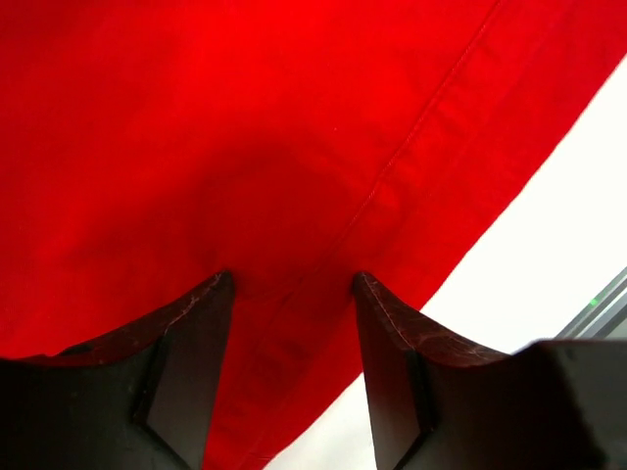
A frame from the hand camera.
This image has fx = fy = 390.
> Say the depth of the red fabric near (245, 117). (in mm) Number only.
130
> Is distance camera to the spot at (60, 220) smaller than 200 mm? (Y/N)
Y.
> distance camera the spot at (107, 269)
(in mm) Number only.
139
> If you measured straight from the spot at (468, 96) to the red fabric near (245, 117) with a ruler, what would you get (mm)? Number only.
81
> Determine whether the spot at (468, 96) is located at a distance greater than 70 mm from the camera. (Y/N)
Y.
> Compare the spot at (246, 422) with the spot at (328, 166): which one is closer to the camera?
spot at (328, 166)
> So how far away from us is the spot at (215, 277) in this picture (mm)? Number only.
136
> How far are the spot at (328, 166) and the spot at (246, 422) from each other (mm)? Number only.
116
